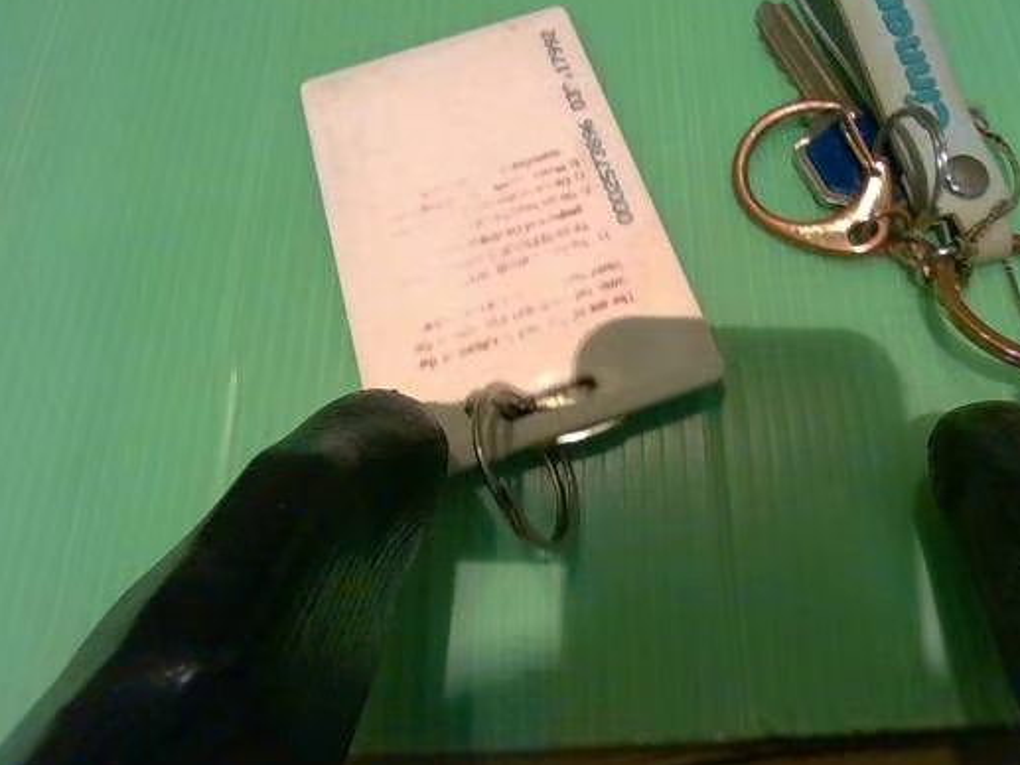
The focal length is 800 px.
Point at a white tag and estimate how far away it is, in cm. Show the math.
Pixel: (498, 231)
Edges: (337, 261), (635, 171)
Apparent size = sqrt((635 - 337)**2 + (261 - 171)**2) = 311 px
Physical size ~ 4.5 cm
Distance from the camera = focal length * physical size / apparent size = 800 * 4.5 / 311 = 11.6 cm
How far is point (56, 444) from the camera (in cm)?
11.8
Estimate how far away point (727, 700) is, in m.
0.099
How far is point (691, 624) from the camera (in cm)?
10.3
